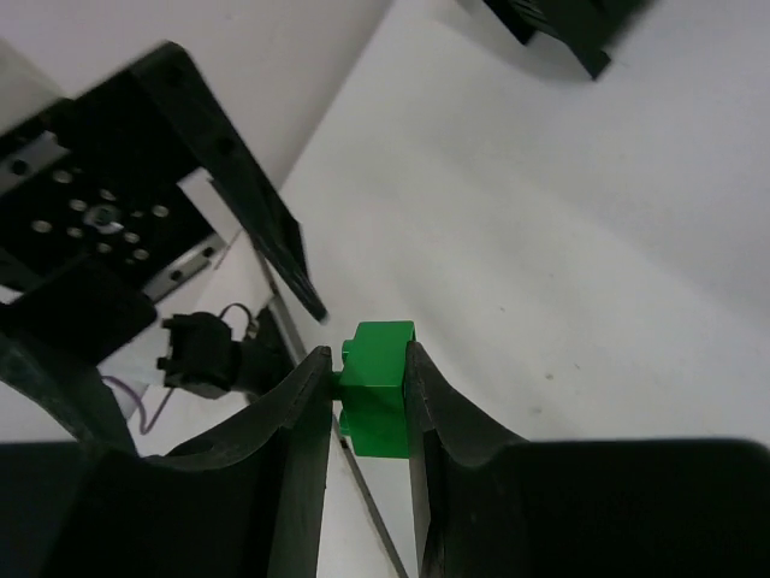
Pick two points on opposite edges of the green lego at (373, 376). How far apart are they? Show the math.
Real span ≈ 4.2 cm
Opposite edges: (370, 455), (376, 321)
Span in the image = √((376 - 370)² + (455 - 321)²) = 134 px
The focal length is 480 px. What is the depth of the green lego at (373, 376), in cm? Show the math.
Distance from the camera = focal length · real span / span in the image = 480 · 4.2 / 134 = 15.0 cm
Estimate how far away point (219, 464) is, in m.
0.06
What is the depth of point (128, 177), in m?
0.21
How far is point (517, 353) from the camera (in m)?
0.37
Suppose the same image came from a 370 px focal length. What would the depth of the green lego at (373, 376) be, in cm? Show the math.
Distance from the camera = focal length · real span / span in the image = 370 · 4.2 / 134 = 11.6 cm
